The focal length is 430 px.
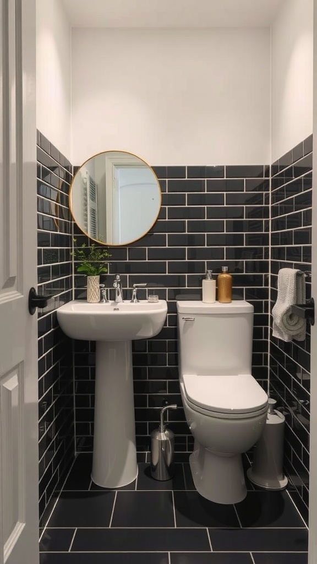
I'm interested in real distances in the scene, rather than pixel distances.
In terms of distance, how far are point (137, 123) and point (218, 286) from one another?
1.04 m

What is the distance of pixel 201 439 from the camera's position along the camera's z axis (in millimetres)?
1920

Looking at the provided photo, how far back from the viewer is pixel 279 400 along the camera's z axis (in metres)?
2.32

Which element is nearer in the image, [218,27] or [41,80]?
[41,80]

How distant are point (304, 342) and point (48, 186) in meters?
1.33

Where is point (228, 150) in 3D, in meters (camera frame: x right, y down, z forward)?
(0.40, -0.76, 2.47)

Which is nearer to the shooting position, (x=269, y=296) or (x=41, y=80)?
(x=41, y=80)

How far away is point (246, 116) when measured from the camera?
97.0 inches

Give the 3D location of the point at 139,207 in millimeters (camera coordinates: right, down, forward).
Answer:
(-109, -424, 2463)

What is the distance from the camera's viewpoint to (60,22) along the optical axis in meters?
2.19

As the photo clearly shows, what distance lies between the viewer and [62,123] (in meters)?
2.24

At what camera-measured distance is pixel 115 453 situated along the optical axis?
2162 millimetres

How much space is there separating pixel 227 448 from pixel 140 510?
0.50 meters

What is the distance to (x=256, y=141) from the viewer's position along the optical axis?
2.47 metres

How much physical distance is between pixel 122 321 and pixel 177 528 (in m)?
0.91

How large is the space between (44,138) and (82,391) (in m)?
1.43

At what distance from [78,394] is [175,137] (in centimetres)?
160

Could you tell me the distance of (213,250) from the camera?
2490mm

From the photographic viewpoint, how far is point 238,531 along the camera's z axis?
1.81 metres

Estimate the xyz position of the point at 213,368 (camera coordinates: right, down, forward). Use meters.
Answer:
(0.29, 0.46, 2.28)
